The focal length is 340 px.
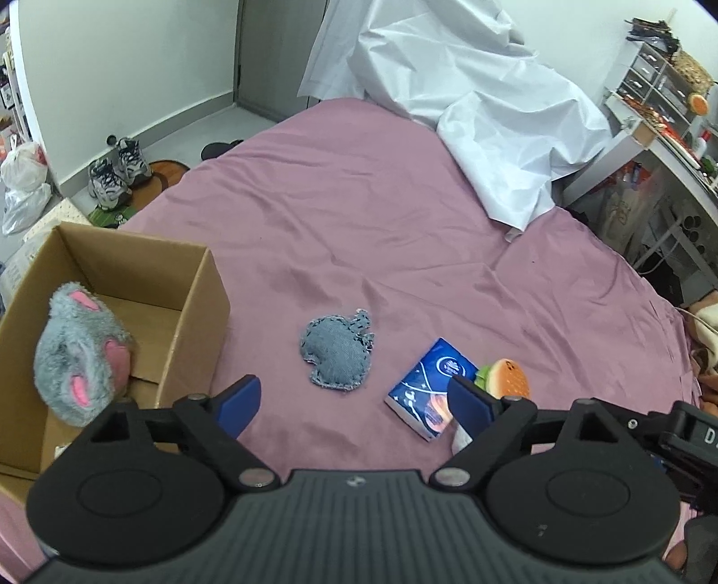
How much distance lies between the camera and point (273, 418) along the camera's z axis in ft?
0.794

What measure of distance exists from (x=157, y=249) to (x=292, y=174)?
235mm

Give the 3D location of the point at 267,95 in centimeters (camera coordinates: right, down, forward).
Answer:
(-39.1, -91.3, 125.7)

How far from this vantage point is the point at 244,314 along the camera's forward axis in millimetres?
285

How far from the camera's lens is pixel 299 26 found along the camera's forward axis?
0.948 metres

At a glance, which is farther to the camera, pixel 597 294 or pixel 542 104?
pixel 542 104

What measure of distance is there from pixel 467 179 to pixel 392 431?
378 millimetres

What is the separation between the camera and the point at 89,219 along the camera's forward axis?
2.735 feet

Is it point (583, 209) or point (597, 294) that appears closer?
point (597, 294)

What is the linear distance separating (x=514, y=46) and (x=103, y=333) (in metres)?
0.934

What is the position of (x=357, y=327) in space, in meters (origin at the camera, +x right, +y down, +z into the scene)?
(0.002, 0.023, 0.276)

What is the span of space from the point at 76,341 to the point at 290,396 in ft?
0.558

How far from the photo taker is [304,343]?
10.88 inches

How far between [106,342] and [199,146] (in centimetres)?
123.1

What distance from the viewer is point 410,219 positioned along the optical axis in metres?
0.389

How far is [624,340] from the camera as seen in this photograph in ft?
1.166

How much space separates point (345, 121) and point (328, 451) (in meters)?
0.483

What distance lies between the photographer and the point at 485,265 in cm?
36.4

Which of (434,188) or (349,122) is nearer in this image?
(434,188)

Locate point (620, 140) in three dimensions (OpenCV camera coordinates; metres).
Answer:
(0.457, -0.274, 0.389)

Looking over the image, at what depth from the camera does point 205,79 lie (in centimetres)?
113.2

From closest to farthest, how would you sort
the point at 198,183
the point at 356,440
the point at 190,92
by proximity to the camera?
the point at 356,440 < the point at 198,183 < the point at 190,92

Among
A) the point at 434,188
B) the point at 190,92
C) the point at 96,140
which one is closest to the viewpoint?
the point at 434,188
